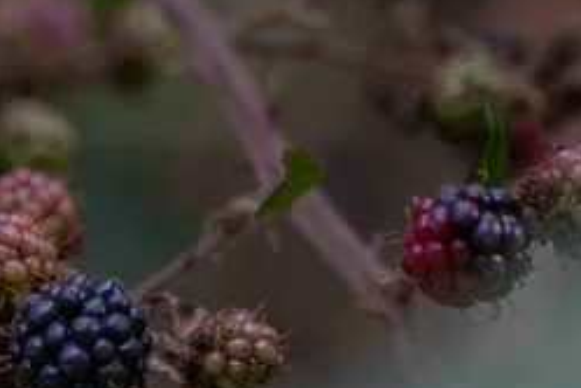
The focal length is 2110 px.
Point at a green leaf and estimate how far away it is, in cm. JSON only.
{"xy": [491, 146], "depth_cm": 24.3}
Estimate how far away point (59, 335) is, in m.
0.24
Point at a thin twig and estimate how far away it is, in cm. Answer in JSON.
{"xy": [341, 52], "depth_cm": 31.4}
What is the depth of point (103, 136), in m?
0.40
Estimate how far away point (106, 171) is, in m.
0.40
